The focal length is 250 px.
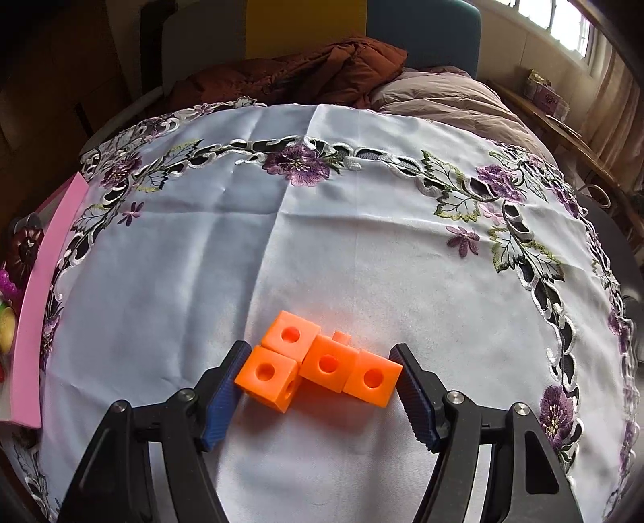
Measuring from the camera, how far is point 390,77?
1.287 ft

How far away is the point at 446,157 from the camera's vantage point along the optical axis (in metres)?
0.210

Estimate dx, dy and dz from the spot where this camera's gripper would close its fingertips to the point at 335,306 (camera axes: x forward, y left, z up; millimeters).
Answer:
(2, -7, 23)

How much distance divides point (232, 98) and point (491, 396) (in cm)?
59.6

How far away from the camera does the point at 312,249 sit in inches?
5.85

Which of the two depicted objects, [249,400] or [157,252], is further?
[157,252]

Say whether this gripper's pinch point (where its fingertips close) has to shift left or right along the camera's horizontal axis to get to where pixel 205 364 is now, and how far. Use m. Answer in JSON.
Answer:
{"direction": "left", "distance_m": 0.060}

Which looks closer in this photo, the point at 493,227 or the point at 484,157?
the point at 493,227

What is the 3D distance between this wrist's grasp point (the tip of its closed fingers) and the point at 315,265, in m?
0.048

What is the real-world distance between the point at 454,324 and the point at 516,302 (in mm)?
60

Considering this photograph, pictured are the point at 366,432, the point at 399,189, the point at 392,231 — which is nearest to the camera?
the point at 366,432

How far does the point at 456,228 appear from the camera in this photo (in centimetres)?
16.1

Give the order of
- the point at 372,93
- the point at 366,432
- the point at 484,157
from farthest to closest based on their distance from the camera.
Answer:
the point at 372,93 > the point at 484,157 > the point at 366,432

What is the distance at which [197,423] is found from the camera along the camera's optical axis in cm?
6.4

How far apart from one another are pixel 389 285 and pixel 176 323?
0.124m

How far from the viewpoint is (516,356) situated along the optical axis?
114 millimetres

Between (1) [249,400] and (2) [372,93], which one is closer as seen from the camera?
(1) [249,400]

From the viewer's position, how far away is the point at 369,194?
17.4cm

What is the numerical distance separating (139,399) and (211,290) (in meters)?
0.079

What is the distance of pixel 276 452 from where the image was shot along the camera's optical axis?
9.2cm

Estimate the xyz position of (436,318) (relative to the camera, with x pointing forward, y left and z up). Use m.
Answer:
(0.129, -0.066, -0.021)

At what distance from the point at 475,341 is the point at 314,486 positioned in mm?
116

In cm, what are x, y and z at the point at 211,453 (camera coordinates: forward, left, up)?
(8.9, 5.2, -8.2)

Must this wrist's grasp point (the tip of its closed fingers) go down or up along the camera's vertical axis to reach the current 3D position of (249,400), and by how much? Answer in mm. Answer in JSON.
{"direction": "down", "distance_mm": 20}

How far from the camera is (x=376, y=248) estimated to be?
0.150 metres

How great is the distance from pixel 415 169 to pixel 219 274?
18.2 cm

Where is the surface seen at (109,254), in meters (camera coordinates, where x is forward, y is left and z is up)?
(0.143, 0.168, 0.022)
